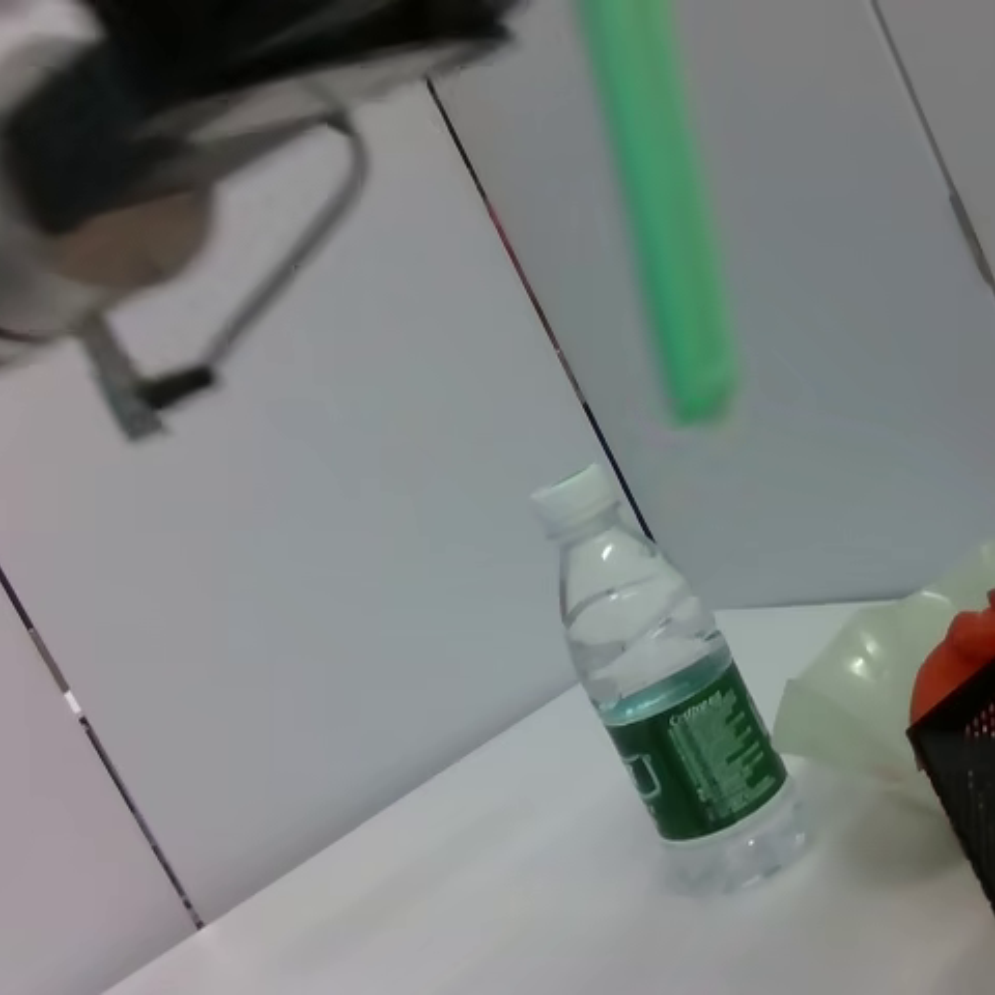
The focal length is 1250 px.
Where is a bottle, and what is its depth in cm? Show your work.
Location: (651, 654)
Opposite edges: (569, 480), (756, 880)
Apparent size = √((756 - 569)² + (880 - 480)²) = 442 px
Real size ≈ 17.8 cm
Depth = focal length · real size / apparent size = 1250 · 17.8 / 442 = 50.3 cm
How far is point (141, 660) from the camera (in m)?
0.814
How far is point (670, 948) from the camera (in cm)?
49.4
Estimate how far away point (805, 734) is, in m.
0.501
